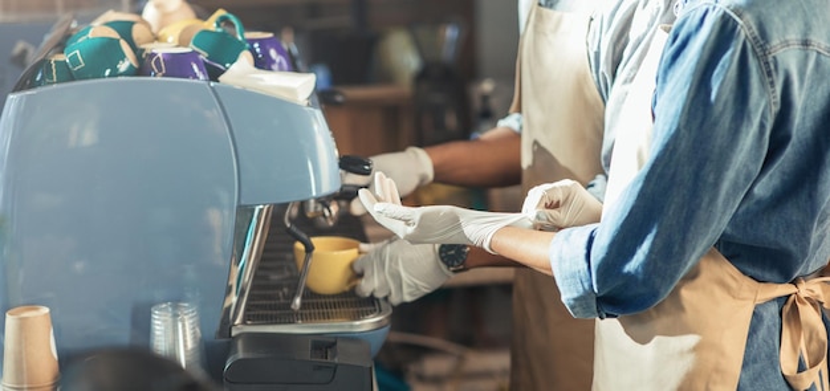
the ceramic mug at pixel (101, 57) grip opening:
0.1 metres
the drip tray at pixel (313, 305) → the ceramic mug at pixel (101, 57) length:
0.5 metres
